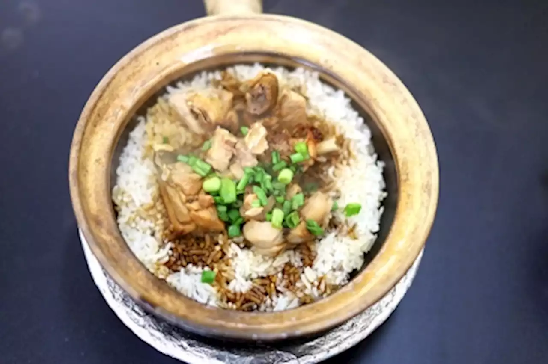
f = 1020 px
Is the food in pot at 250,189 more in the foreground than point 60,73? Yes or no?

Yes

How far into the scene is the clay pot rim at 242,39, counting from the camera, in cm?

55.5

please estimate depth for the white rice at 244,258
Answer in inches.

21.2

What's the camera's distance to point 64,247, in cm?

60.1

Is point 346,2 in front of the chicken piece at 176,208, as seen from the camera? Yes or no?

No

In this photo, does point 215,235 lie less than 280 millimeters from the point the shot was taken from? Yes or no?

No

